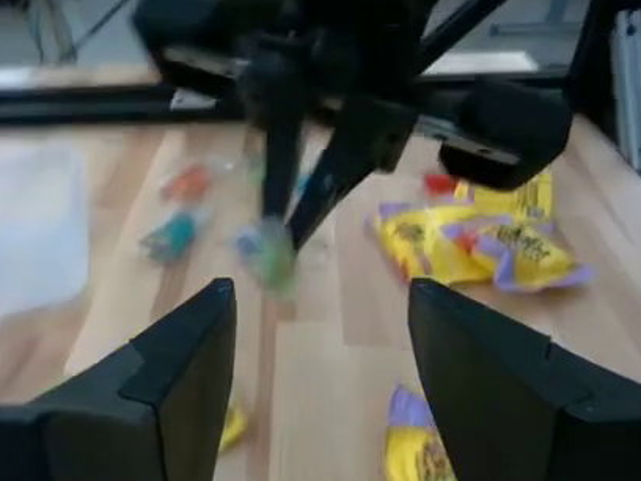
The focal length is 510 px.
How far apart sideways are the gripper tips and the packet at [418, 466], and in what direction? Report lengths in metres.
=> 0.058 m to the right.
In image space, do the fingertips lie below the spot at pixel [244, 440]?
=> No.
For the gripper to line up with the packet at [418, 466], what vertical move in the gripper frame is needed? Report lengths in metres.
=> 0.144 m down.
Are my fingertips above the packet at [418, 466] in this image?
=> Yes.
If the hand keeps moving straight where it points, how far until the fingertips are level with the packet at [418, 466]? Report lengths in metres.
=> ~0.091 m.
